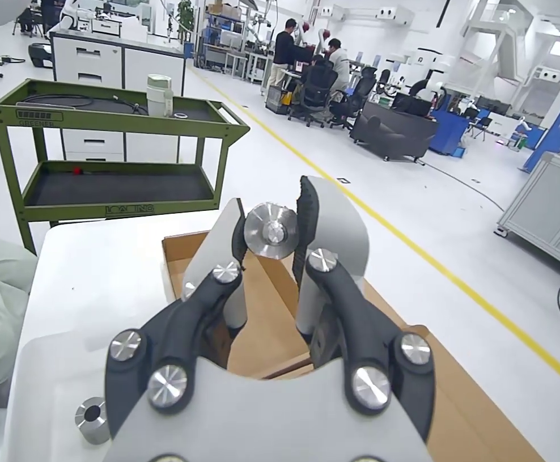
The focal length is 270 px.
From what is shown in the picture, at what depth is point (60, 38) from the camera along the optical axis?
4.064 ft

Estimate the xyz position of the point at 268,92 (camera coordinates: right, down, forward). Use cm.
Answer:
(-22.6, -249.5, 464.0)

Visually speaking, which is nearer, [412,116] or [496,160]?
[412,116]

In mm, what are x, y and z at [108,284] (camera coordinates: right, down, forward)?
(-331, 103, 529)

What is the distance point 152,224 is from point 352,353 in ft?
2.312

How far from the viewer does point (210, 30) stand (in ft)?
18.094

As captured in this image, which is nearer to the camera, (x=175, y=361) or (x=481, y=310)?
(x=175, y=361)

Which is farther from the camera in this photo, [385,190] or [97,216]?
[385,190]

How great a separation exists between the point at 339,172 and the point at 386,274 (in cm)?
154.9

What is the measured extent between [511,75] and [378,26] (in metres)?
3.634

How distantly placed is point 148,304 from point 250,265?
221mm

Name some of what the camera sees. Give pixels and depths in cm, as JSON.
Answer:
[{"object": "silver disc", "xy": [271, 231], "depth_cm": 11.5}]

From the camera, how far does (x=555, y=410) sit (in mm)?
1168

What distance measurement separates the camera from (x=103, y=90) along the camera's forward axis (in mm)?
963

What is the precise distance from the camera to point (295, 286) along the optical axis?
0.541 m

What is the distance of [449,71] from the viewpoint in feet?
11.155

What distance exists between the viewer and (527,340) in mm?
1503

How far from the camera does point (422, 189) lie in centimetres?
315.4
